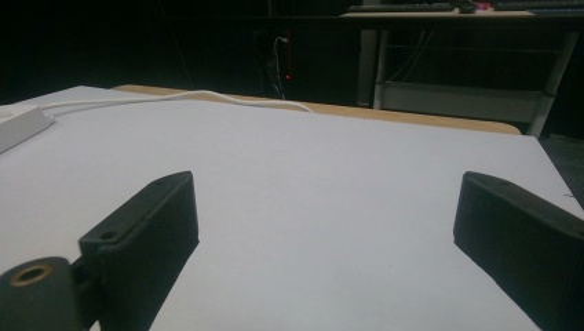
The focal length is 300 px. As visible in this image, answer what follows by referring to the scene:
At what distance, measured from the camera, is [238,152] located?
34.3cm

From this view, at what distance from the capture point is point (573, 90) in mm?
1606

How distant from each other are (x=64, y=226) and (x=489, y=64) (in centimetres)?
202.9

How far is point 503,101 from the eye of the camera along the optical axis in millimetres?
1500

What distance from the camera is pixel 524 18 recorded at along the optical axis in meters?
0.901

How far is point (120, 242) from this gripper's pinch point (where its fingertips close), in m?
0.069

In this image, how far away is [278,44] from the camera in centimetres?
201.3

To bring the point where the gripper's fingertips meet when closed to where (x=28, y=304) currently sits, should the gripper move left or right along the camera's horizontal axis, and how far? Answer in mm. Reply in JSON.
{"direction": "left", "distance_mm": 48}

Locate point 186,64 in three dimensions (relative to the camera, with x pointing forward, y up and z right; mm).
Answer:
(1593, 539, -559)

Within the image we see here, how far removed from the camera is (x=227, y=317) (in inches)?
6.43

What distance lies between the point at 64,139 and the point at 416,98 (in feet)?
5.507

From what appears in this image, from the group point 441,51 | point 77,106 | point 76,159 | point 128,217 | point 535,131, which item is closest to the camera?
point 128,217

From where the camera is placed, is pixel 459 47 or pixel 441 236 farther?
pixel 459 47

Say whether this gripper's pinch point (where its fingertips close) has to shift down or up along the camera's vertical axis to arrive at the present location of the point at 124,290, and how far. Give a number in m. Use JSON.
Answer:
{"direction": "down", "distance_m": 0.018}

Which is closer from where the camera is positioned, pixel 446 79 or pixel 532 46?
pixel 532 46

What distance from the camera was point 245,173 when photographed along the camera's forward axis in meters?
0.301

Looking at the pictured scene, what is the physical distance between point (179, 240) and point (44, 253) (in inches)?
7.68

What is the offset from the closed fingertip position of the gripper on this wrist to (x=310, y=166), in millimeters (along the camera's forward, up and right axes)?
(200, 5, 11)

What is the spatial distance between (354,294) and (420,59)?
196.8 centimetres

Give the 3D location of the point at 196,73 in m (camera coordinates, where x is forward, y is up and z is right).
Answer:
(1.630, 0.498, -0.519)

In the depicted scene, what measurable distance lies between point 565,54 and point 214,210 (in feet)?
5.450

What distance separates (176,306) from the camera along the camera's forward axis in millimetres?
170

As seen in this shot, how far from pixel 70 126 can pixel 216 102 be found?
8.41 inches

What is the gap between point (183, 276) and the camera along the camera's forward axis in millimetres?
189

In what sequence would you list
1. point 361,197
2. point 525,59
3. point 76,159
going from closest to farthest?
point 361,197 → point 76,159 → point 525,59

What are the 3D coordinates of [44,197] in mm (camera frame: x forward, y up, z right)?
(267, -29, -222)

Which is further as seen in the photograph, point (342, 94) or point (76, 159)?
point (342, 94)
